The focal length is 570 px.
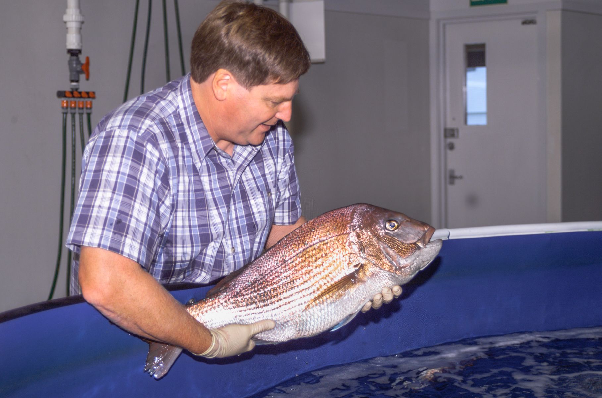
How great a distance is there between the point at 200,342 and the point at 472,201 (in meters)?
4.30

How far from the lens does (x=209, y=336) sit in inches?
55.7

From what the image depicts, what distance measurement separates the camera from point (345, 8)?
4.48 m

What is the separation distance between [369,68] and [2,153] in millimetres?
2830

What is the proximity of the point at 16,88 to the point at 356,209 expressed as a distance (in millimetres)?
2287

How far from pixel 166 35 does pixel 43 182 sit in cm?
110

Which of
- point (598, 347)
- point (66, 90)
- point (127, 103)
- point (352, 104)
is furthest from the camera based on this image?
point (352, 104)

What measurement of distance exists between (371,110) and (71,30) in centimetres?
255

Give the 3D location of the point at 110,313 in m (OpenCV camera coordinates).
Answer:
(-0.43, 0.26, 1.28)

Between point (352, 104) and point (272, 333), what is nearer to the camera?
point (272, 333)

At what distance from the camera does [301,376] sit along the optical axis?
74.7 inches

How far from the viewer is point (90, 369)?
150 centimetres

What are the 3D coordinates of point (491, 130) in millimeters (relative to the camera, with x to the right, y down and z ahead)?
(1714, -616, 5113)

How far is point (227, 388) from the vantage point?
5.65ft

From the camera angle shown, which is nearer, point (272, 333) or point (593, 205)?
point (272, 333)

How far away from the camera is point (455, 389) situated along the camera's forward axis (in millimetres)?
1797

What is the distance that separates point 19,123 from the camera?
3047 mm

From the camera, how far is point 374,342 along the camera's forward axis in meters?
2.06

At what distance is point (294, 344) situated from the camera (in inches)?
73.9

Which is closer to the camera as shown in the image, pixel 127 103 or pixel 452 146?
pixel 127 103

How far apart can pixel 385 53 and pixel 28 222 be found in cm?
306

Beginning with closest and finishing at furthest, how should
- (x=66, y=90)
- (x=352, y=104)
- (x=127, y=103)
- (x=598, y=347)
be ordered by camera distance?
(x=127, y=103) → (x=598, y=347) → (x=66, y=90) → (x=352, y=104)

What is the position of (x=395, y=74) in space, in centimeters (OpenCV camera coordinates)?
(81, -106, 484)
